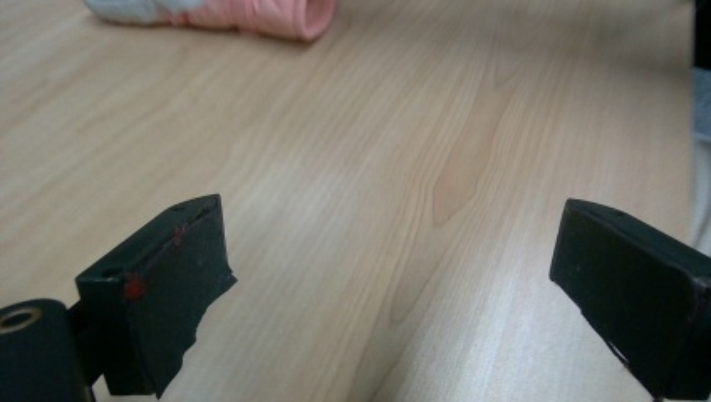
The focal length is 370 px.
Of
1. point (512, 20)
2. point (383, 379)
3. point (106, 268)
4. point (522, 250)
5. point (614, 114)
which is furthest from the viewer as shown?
point (512, 20)

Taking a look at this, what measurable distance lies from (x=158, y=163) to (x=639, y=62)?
0.35 m

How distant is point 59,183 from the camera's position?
20.7 centimetres

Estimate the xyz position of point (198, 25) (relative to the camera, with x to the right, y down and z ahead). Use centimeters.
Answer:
(-12.6, -14.1, 29.1)

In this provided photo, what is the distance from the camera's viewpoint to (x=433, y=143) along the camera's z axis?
0.23 metres

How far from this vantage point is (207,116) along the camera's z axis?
0.24 m

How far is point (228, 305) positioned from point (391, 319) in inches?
3.01

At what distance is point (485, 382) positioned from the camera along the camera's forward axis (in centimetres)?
15.5

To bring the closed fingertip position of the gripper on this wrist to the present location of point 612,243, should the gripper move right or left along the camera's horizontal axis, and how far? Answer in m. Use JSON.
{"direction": "right", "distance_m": 0.044}

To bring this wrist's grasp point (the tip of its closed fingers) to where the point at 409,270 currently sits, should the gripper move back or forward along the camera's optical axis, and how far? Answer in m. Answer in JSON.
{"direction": "forward", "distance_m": 0.069}

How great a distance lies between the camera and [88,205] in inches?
7.84

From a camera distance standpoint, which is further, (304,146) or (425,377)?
(304,146)

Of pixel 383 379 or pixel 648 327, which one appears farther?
pixel 383 379

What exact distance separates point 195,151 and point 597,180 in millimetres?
243

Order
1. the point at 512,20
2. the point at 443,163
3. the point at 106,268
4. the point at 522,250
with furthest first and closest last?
the point at 512,20, the point at 443,163, the point at 522,250, the point at 106,268

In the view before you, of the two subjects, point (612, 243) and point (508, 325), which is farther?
point (508, 325)

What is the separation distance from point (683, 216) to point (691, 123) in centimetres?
8.5

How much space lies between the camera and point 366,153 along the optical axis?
0.732 feet

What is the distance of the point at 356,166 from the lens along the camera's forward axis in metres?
0.22

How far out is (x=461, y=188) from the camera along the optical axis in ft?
0.69

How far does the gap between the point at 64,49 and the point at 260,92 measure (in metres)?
0.16

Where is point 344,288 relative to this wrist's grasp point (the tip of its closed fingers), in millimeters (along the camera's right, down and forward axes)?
(-15, 35, 63)

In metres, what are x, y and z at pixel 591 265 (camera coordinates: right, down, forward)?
(0.053, 0.014, 0.082)

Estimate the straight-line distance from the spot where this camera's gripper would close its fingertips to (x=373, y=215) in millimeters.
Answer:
86

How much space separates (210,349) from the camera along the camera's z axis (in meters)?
0.16

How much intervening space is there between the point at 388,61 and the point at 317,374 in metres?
0.22

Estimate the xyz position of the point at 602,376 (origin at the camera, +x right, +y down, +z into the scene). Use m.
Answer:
(0.108, 0.076, 0.157)
